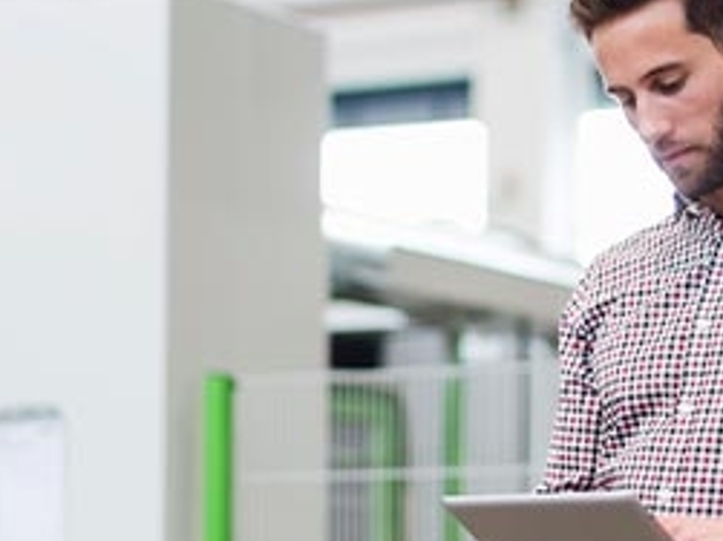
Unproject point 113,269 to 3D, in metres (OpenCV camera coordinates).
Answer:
(-0.48, 0.00, 5.38)

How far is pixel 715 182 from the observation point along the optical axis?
2077 millimetres

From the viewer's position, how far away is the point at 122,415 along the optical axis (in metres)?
5.33

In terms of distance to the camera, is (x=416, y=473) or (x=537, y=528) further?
(x=416, y=473)

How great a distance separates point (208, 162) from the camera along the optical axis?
5511 millimetres

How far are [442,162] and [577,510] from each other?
8725 mm

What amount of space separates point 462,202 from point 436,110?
40 cm

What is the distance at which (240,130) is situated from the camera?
562 centimetres

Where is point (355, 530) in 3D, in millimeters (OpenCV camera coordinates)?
(-12, 525, 5516)

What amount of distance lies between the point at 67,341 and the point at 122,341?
5.0 inches

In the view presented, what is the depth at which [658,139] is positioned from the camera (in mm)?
2104

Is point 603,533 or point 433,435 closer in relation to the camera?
point 603,533

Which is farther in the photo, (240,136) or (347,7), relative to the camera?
(347,7)

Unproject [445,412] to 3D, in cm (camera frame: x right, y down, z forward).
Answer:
(18, 30, 576)

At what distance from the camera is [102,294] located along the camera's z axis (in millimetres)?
5383

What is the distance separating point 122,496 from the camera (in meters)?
5.32

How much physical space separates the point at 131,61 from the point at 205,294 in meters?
0.48

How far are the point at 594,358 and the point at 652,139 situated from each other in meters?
0.20

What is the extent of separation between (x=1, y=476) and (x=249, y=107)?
91cm

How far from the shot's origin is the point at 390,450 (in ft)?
19.0

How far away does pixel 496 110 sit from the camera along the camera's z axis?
10.0m

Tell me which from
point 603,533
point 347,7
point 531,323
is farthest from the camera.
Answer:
point 347,7

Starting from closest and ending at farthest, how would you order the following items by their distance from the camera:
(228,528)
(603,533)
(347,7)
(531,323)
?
(603,533), (228,528), (531,323), (347,7)
